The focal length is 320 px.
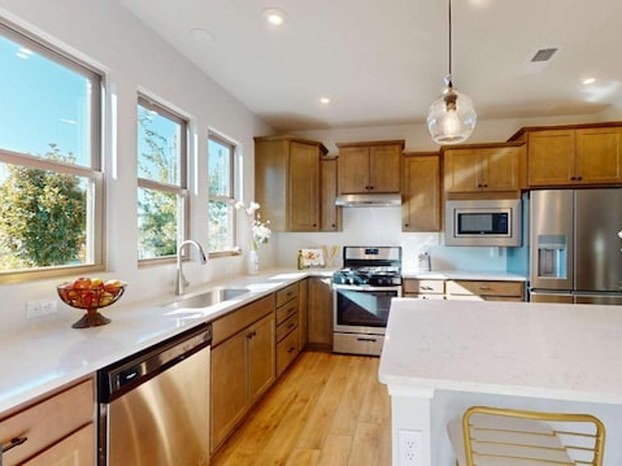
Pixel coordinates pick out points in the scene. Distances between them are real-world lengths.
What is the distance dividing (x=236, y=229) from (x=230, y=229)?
9 centimetres

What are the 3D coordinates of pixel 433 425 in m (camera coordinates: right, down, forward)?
(0.53, 0.82, 1.32)

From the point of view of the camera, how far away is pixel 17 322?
5.26ft

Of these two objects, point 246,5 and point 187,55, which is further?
point 187,55

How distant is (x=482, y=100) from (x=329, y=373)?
3.20 m

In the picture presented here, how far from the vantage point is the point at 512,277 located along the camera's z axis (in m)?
3.13

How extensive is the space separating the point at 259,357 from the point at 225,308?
0.70m

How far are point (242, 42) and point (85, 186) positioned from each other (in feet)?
4.67

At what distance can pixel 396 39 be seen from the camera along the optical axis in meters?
2.23

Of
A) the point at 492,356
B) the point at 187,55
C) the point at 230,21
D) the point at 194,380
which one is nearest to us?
the point at 492,356

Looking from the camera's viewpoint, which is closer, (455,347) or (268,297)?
(455,347)

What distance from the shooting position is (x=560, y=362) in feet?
3.12

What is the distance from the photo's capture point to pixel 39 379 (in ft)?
3.59

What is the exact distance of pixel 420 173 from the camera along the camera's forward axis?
3690 mm

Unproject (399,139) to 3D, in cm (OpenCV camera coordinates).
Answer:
(116, -120, 401)

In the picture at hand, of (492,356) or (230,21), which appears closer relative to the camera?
(492,356)

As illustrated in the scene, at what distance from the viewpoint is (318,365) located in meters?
3.29

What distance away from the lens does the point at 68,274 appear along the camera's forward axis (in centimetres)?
187

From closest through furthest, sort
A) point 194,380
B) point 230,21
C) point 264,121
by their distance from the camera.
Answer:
point 194,380, point 230,21, point 264,121

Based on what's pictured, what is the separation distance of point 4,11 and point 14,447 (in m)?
1.76

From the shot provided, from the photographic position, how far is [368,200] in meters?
3.73

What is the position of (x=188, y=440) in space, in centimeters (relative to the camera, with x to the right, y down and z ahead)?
(-60, 105, 172)

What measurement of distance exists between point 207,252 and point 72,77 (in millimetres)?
1526
